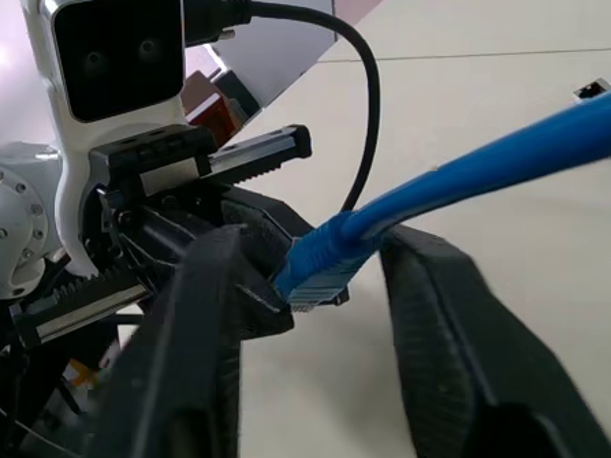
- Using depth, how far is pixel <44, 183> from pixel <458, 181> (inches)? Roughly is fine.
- 8 in.
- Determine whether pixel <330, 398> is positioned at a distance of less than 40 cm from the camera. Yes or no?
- Yes.
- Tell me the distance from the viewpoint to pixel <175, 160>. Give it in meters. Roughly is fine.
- 0.17 m.
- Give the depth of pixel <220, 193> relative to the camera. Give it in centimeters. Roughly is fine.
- 18 cm.
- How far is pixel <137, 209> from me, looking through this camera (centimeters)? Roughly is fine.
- 17 cm.
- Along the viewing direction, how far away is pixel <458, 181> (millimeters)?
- 67 mm.
